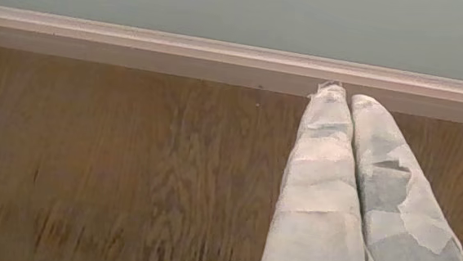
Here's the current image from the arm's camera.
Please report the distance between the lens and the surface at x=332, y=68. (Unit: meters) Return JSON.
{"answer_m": 0.72}
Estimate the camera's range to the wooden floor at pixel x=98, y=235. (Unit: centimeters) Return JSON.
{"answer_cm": 71}
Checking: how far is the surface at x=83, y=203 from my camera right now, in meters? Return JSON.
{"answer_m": 0.73}
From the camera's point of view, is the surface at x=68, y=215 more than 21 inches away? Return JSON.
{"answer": true}
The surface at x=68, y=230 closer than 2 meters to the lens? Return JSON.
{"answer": true}
